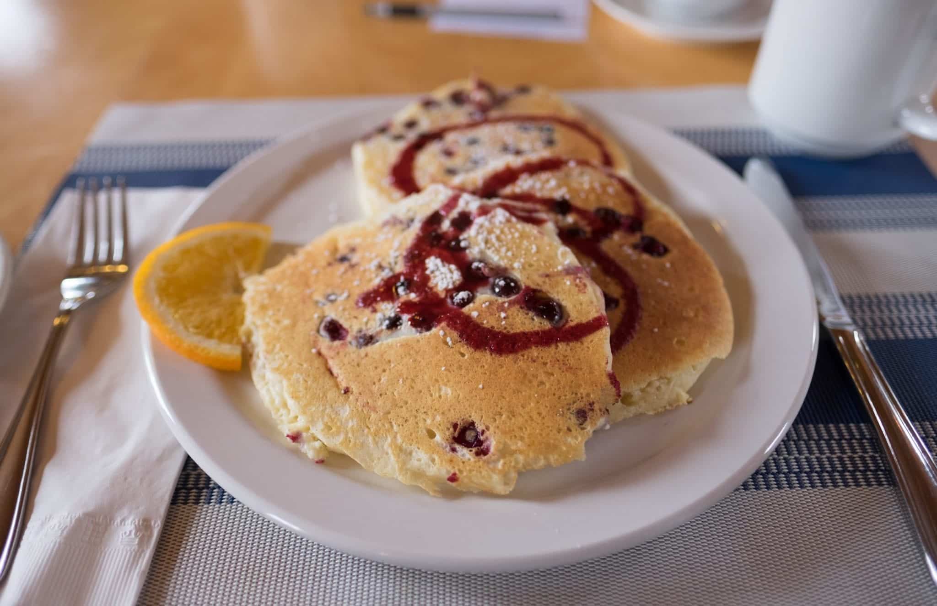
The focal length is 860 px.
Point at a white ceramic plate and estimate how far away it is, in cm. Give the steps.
Position in the image: (542, 502)
Endpoints: (163, 408), (810, 366)
Size in the image = √((810 − 163)² + (408 − 366)²) = 648 px
True size ≈ 24.1 cm
Distance from the camera = focal length × true size / size in the image = 860 × 24.1 / 648 = 32.0 cm
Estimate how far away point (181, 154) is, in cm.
49.9
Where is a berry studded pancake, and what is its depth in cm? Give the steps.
Position in the image: (435, 345)
Endpoints: (244, 328), (609, 359)
Size in the image = √((609 − 244)² + (359 − 328)²) = 366 px
True size ≈ 14.0 cm
Distance from the camera = focal length × true size / size in the image = 860 × 14.0 / 366 = 32.9 cm
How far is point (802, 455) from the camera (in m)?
0.331
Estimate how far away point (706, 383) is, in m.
0.339
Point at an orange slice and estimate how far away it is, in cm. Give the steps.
Position in the image: (201, 289)
Endpoints: (178, 353), (227, 223)
Size in the image = √((227 − 178)² + (353 − 223)²) = 139 px
True size ≈ 5.9 cm
Distance from the camera = focal length × true size / size in the image = 860 × 5.9 / 139 = 36.5 cm
